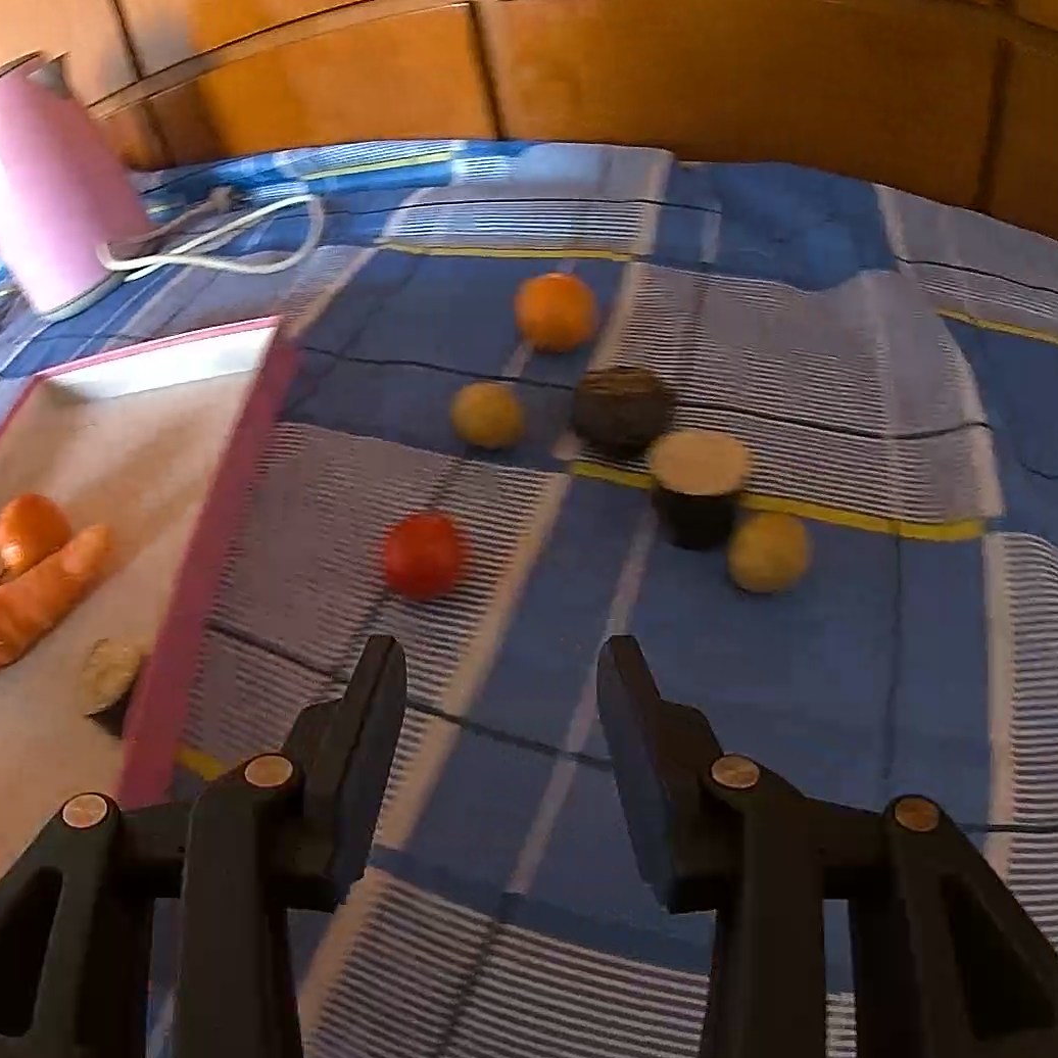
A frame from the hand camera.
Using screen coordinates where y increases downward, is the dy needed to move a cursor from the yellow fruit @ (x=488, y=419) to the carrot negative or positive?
positive

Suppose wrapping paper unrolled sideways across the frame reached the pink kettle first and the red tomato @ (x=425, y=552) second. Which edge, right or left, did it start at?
left

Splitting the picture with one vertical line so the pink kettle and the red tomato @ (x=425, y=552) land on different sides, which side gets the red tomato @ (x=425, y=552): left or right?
right

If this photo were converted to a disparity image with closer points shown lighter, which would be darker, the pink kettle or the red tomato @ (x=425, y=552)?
the pink kettle

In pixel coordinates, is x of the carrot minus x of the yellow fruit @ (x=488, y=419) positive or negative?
negative

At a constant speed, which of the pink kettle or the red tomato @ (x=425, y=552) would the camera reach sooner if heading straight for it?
the red tomato

